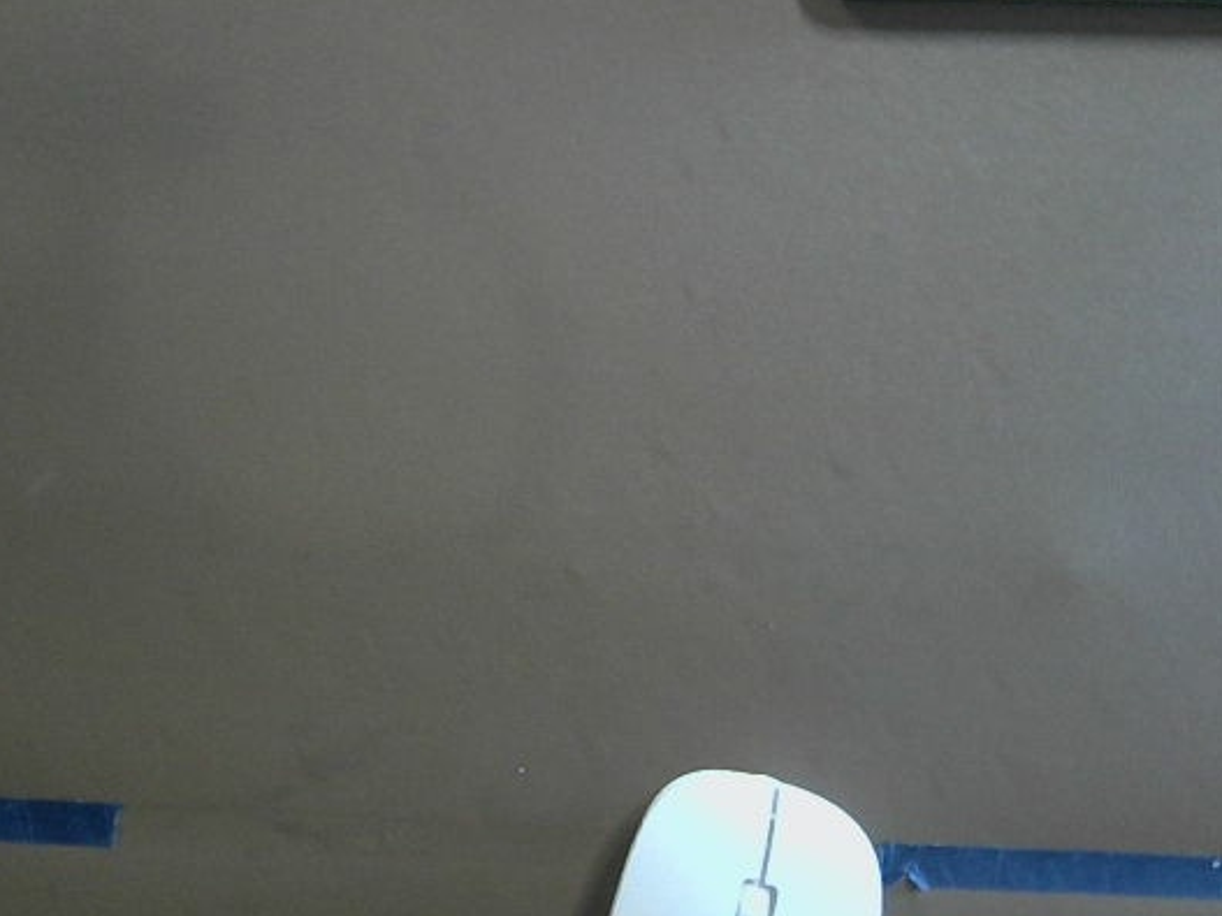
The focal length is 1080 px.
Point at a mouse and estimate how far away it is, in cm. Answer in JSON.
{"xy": [750, 882], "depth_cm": 22.3}
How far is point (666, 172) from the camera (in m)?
0.256
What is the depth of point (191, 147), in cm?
25.5
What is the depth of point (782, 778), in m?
0.247
